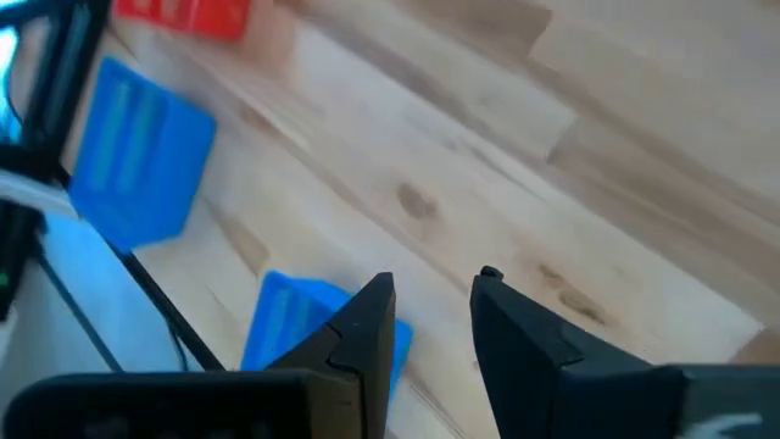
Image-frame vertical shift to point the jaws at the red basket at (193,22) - up
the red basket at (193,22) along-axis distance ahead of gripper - 27 centimeters
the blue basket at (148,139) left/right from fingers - 24 centimeters to the left
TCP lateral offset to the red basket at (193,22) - 18 centimeters to the left
